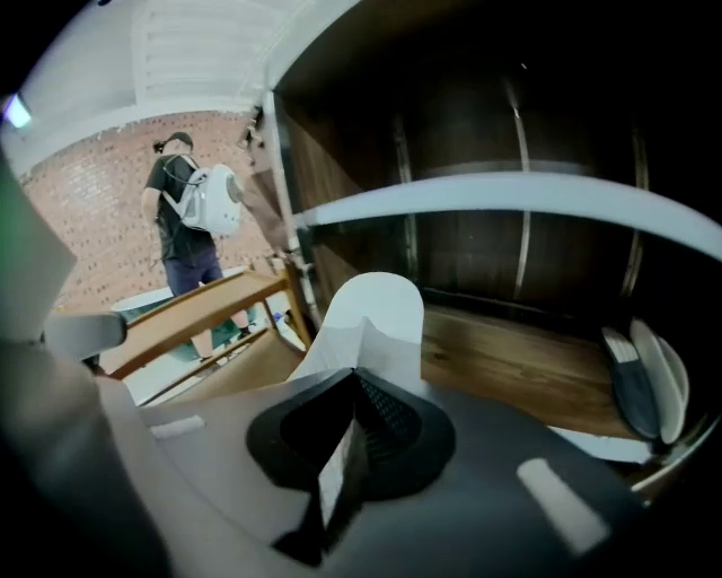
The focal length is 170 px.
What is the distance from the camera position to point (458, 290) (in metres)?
0.545

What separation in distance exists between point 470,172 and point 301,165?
1.466 ft

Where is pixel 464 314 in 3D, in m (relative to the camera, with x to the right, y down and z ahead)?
(0.293, 0.075, 0.423)

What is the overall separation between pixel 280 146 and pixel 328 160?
110 mm

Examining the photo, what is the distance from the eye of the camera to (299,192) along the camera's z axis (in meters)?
0.265

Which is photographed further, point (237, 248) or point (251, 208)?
point (237, 248)

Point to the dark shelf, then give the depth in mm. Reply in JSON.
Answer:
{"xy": [508, 360], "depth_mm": 259}

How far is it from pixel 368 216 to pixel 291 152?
0.642 ft

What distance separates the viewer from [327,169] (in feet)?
0.994

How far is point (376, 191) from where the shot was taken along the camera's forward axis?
18.0 centimetres

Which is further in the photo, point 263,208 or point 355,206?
point 263,208

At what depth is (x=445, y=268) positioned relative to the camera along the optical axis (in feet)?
1.823

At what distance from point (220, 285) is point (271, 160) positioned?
36.5 centimetres

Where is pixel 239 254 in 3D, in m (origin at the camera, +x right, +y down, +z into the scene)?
(-1.408, -0.388, 1.771)

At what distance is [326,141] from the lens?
0.939 feet

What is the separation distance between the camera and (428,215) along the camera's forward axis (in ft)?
1.744

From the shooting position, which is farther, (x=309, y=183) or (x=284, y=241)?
(x=284, y=241)

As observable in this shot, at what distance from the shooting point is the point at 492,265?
0.443 m
